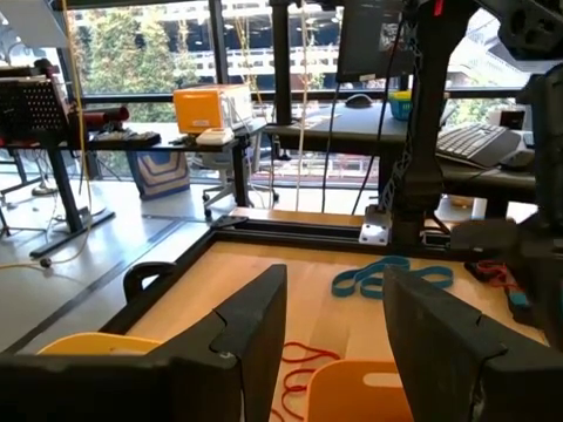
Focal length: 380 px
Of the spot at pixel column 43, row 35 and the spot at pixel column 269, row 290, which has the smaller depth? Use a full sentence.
Of the two, the spot at pixel column 43, row 35 and the spot at pixel column 269, row 290, the one nearest the camera is the spot at pixel column 269, row 290.
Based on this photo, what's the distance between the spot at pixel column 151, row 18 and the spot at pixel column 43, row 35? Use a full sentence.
distance from the spot at pixel column 151, row 18 to the spot at pixel column 43, row 35 is roughly 0.9 meters
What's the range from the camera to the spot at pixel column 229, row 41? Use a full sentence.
The z-distance from the camera to the spot at pixel column 229, row 41 is 3.4 meters.
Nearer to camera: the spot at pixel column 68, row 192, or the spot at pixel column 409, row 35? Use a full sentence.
Checking the spot at pixel column 68, row 192 against the spot at pixel column 409, row 35, the one with less depth is the spot at pixel column 409, row 35.
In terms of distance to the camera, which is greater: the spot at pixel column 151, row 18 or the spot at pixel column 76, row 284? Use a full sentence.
As for the spot at pixel column 151, row 18 and the spot at pixel column 76, row 284, the farther away is the spot at pixel column 151, row 18.
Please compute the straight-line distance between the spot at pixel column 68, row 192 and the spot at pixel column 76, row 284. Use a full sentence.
Between the spot at pixel column 68, row 192 and the spot at pixel column 76, row 284, the distance is 0.8 meters.
